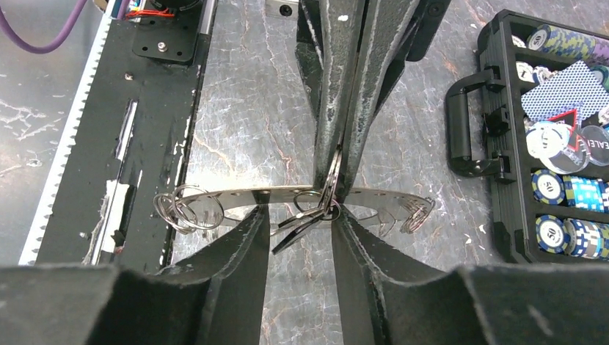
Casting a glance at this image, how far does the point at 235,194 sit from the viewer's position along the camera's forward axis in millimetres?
141

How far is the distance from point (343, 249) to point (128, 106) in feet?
1.106

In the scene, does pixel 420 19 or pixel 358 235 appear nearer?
pixel 358 235

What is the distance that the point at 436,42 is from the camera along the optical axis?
18.16 inches

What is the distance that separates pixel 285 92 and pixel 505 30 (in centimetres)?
29.5

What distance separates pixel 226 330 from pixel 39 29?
46.8 cm

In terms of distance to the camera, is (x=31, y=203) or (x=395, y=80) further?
(x=31, y=203)

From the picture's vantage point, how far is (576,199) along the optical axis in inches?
13.53

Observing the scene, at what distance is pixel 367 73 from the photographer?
0.097 metres

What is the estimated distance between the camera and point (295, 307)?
0.320m

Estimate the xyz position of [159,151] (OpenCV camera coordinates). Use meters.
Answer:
(-0.160, -0.023, 0.348)

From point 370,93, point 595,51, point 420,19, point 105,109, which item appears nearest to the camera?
point 370,93

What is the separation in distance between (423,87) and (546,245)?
0.773 feet

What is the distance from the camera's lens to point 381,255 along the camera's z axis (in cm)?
8.6

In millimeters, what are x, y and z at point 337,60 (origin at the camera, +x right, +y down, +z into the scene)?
(10, -34, 97)

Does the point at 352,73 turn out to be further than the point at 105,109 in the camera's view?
No

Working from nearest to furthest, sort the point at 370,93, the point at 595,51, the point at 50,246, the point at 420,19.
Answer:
the point at 370,93
the point at 420,19
the point at 50,246
the point at 595,51

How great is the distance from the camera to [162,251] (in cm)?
31.8

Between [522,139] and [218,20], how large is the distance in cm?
40.0

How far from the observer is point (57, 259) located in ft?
0.977

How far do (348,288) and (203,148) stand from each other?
0.293m

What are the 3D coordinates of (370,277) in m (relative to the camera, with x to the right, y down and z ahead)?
(0.015, 0.024, 0.071)

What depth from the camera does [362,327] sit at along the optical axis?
79 millimetres
